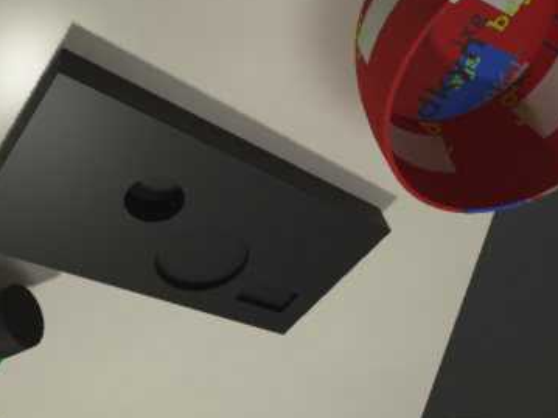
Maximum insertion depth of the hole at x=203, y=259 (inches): 0.2
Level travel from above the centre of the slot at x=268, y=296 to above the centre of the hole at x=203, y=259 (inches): 1.9
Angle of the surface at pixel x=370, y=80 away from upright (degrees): 5
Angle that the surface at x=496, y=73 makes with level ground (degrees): 0
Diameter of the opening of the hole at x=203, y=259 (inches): 1.8
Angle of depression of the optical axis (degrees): 46
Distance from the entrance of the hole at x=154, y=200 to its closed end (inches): 0.6
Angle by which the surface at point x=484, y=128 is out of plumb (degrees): 14
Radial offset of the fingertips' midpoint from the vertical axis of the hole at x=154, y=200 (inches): 2.5
